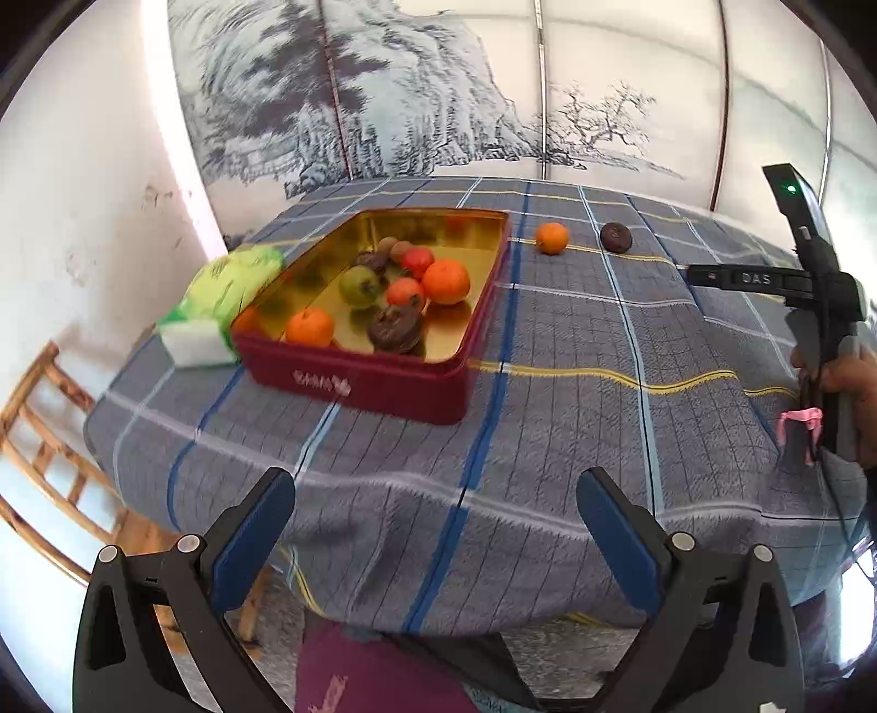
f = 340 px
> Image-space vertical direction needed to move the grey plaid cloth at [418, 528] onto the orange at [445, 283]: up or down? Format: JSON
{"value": "up"}
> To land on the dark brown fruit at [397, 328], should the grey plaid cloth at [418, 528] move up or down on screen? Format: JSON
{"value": "up"}
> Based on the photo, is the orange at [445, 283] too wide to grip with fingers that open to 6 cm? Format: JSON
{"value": false}
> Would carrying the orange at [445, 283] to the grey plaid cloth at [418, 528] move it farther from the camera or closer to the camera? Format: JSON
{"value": "closer"}
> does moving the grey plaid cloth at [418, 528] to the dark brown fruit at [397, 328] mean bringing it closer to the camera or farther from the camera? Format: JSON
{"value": "farther"}
